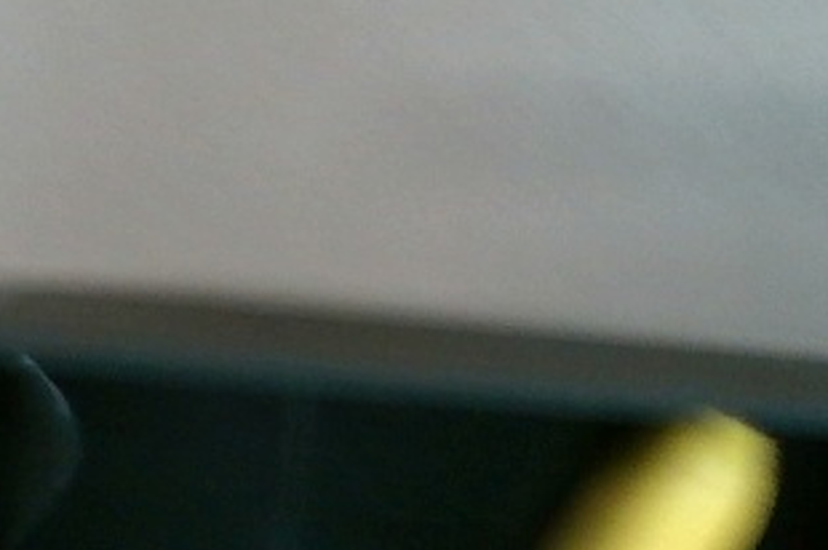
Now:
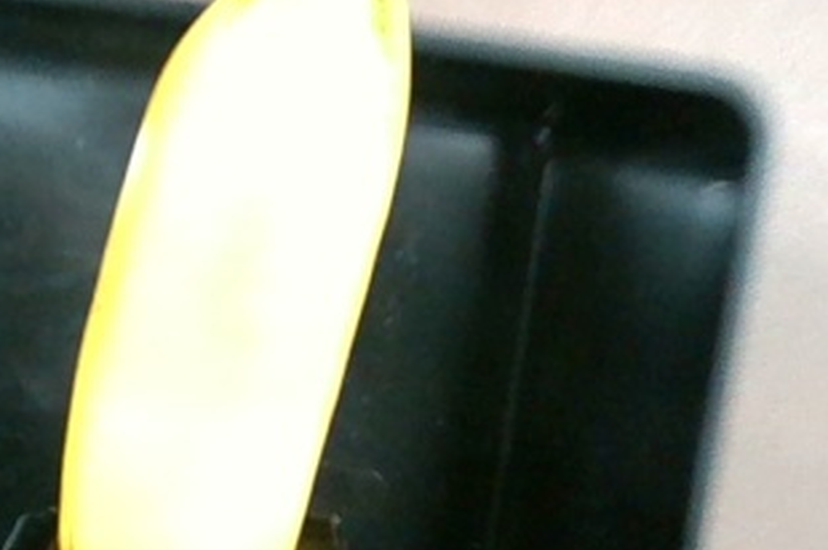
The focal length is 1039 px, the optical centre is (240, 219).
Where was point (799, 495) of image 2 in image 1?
out of view
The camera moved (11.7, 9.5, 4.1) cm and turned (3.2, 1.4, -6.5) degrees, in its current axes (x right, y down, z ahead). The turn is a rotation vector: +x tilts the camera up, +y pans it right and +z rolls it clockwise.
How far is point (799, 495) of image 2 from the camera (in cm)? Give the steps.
In image 1: out of view, so can't triangulate
Estimated depth ≈ 30.5 cm
